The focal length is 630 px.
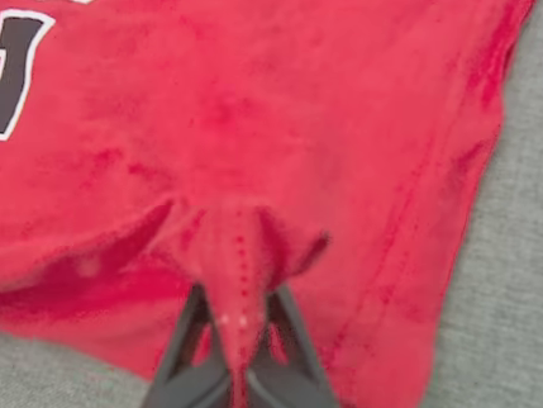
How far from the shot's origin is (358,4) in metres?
0.20

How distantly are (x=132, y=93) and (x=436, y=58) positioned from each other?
0.09 m

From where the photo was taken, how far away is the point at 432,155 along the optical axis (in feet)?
0.55

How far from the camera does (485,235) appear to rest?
15.9 cm

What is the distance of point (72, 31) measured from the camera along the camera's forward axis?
0.21m

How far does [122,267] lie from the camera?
16.1 centimetres

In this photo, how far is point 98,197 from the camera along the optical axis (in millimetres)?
177

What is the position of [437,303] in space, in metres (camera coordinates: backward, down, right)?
(-0.151, 0.024, 0.040)

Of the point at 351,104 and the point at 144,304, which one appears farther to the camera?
the point at 351,104

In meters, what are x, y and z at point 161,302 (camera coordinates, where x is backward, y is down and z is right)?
(-0.154, 0.025, -0.028)

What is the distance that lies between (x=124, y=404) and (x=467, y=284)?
90mm

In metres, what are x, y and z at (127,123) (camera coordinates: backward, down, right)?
(-0.188, -0.025, -0.044)

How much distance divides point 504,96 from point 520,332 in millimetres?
68

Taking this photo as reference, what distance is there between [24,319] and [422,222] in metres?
0.11

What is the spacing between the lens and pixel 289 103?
7.15 inches

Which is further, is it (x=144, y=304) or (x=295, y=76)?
(x=295, y=76)

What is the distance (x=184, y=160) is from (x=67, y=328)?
0.06 m

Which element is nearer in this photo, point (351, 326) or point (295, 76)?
point (351, 326)

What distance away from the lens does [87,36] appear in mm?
209

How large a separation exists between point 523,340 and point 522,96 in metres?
0.07

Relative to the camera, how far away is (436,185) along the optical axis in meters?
0.16
